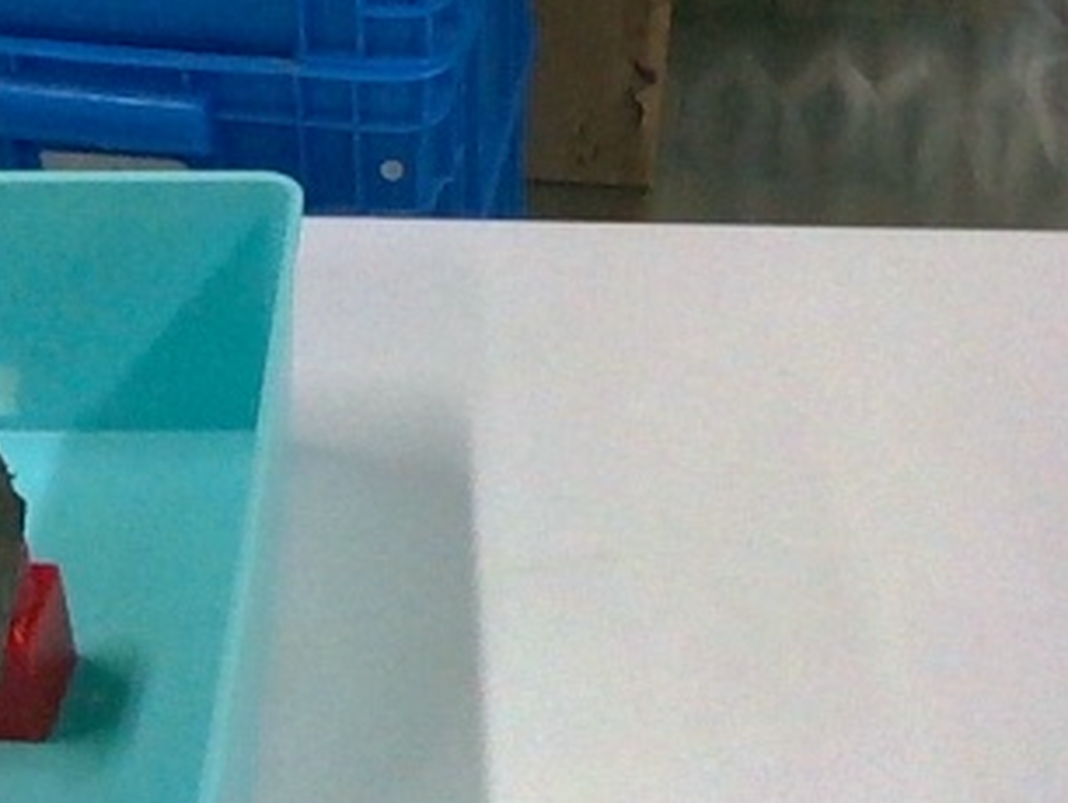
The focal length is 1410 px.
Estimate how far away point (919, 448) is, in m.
0.487
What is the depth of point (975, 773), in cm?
37.8
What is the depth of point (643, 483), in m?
0.469
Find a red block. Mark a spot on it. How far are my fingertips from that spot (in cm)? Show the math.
Where the fingertips would meet: at (571, 547), depth: about 10.1 cm
Red block: at (36, 654), depth: about 36.1 cm
Ahead = object depth - fingertip depth = 36.1 - 10.1 = 26.0 cm
Right of the fingertips: about -11.4 cm
Down from the fingertips: about 8.6 cm
Distance = sqrt(ahead^2 + right^2 + down^2) = sqrt(26.0^2 + (-11.4)^2 + 8.6^2) = 29.7 cm
